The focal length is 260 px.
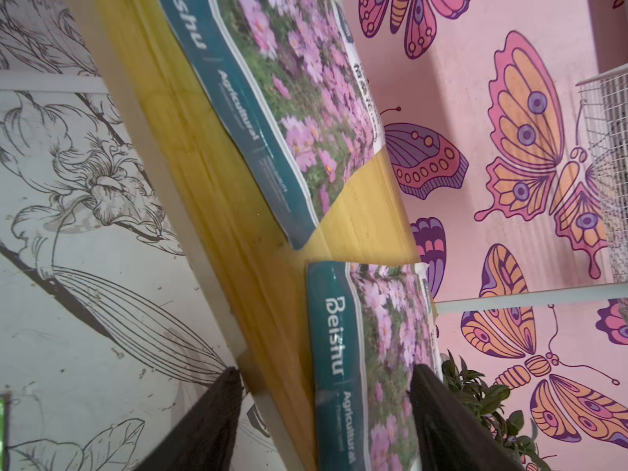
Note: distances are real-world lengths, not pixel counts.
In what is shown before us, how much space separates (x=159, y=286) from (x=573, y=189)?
1.599 feet

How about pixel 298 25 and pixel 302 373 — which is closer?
pixel 302 373

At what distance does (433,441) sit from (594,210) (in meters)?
0.42

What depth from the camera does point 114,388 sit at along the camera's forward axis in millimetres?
189

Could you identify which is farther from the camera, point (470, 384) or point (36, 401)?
point (470, 384)

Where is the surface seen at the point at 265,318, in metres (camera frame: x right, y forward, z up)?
(-0.016, 0.092, -0.026)

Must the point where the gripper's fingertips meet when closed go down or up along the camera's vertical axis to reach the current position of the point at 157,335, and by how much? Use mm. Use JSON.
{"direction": "down", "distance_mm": 24}

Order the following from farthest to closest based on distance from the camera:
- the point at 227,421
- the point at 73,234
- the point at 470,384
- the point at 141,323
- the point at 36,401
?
the point at 470,384 → the point at 141,323 → the point at 73,234 → the point at 36,401 → the point at 227,421

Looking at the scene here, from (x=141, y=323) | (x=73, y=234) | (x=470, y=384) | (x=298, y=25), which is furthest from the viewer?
(x=470, y=384)

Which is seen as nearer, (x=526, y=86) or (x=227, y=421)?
(x=227, y=421)

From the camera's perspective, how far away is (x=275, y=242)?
0.10m

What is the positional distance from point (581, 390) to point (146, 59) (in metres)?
0.64

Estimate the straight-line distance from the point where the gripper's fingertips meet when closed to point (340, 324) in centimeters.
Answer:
2.1

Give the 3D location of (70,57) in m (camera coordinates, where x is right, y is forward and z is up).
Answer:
(-0.180, 0.203, 0.123)

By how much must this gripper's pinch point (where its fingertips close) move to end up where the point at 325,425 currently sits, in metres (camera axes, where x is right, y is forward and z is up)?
(-0.001, 0.005, -0.018)

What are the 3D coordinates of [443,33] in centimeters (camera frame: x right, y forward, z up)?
(17.3, 34.1, 25.1)

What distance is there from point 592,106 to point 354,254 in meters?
0.37

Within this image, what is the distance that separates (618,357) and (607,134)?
30.3 cm

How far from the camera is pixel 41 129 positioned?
0.603 ft

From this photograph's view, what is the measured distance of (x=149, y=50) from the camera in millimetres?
77

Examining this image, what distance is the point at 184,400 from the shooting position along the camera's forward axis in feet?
0.73

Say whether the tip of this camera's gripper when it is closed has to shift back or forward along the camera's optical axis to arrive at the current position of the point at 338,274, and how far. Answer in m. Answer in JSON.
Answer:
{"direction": "forward", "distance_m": 0.020}

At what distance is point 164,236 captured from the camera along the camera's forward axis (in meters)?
0.23

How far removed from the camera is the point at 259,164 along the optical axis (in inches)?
3.79

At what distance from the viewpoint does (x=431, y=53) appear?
35.5cm

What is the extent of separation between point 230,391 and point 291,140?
8.8cm

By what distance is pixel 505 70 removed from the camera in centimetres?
32.3
